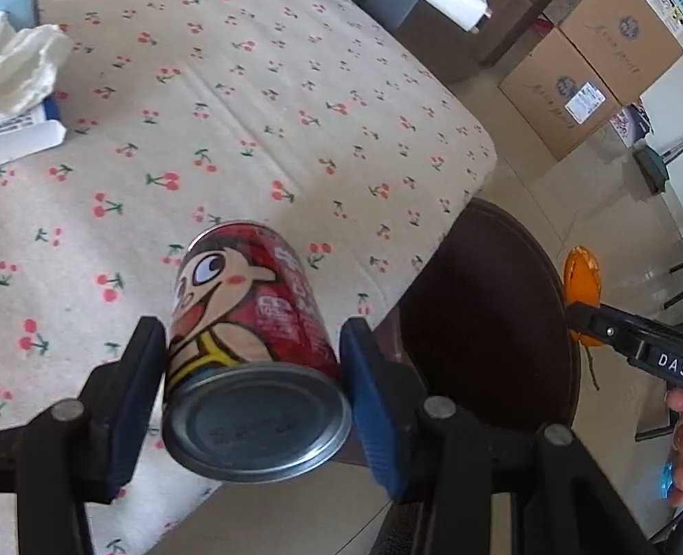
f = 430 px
What is the depth value of the spot at pixel (369,238)? I need it in m. Leave out the unit.
0.26
What is the depth value of the spot at pixel (342,32)? I need it in m. Leave out the unit.
0.36
What is the depth value of the spot at pixel (91,345)? I need it in m. Leave out the unit.
0.16
What is the depth value of the spot at pixel (165,64)? I need it in m. Leave out the unit.
0.24
What is the depth value of the spot at pixel (461,11)? I need it in m. Leave out the unit.
0.33
What is the depth value of the spot at pixel (25,76)? I need it in m. Leave out the unit.
0.14
I want to know how far the spot at pixel (540,136) is from the camera. I need it in m. Leave out the unit.
1.24
